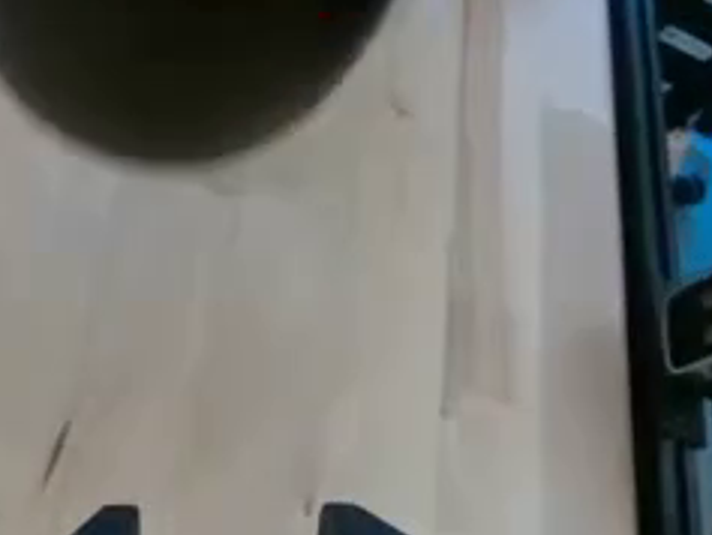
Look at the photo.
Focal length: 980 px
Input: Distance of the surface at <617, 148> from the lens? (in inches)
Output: 21.4 in
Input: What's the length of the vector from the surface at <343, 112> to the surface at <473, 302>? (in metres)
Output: 0.099 m
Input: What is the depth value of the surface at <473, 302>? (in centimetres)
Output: 42.3 cm
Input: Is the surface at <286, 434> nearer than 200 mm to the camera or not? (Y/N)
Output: N
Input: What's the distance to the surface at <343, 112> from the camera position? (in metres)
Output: 0.440 m
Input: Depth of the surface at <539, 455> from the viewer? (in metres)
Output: 0.400 m
